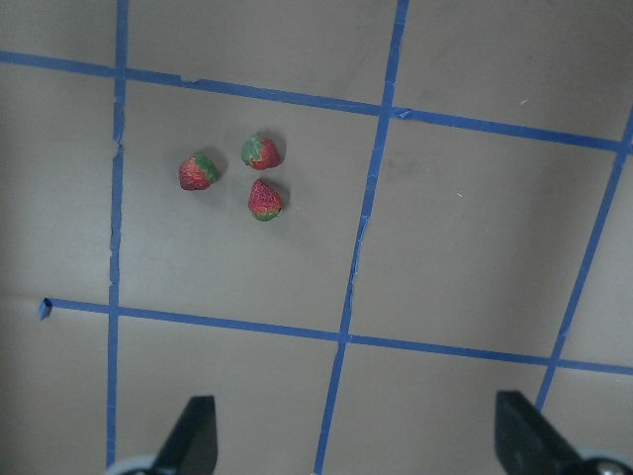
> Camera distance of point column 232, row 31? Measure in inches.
16.0 in
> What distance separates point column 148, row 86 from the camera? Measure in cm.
41.7 cm
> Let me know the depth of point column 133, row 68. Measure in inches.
16.2 in
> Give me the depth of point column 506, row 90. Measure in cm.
42.4 cm
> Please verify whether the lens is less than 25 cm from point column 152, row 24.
no
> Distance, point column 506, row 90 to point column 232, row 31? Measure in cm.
25.4 cm
